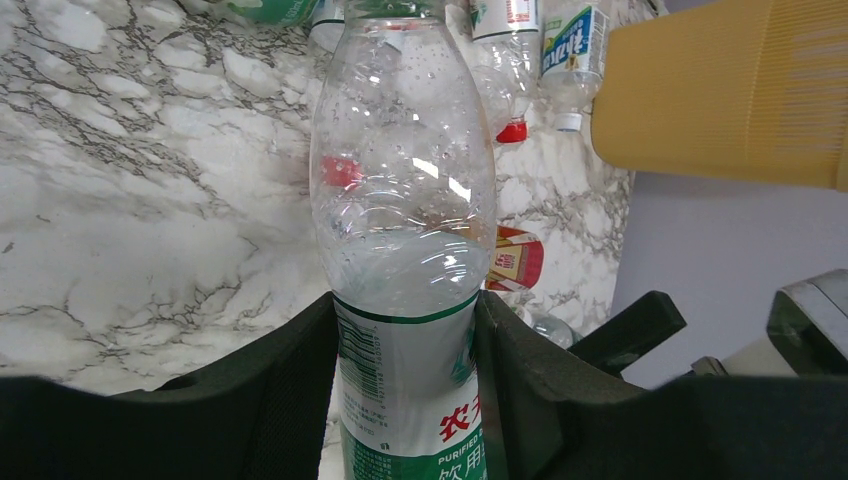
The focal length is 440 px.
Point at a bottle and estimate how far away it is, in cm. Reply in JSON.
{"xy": [575, 20], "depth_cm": 48.2}
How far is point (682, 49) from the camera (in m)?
0.55
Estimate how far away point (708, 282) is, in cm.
74.6
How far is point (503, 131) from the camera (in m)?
0.44
